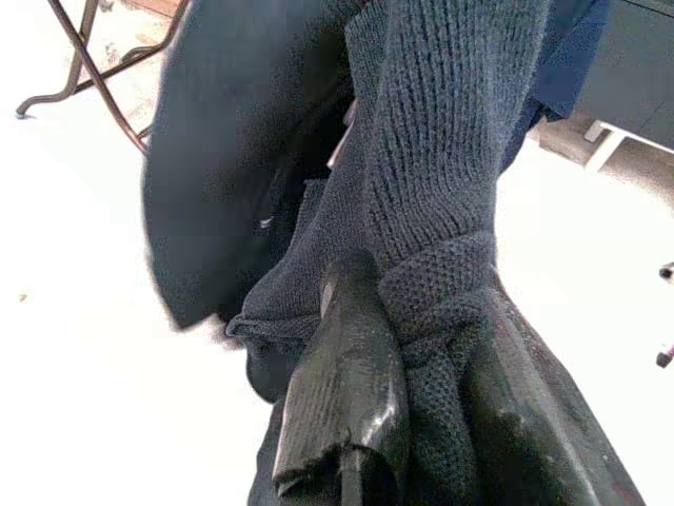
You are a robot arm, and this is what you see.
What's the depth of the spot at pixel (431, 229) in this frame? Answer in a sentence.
The camera sees the spot at pixel (431, 229) at a depth of 64 millimetres.

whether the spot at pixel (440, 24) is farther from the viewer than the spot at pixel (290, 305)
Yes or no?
No

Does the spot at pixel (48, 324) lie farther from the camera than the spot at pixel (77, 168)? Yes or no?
No

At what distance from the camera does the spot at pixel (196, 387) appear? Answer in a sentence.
The spot at pixel (196, 387) is at a depth of 791 millimetres.

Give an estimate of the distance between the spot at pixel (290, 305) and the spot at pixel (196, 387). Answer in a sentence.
Going straight from the spot at pixel (290, 305) to the spot at pixel (196, 387) covers 742 millimetres.

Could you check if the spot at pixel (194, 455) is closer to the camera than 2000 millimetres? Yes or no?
Yes

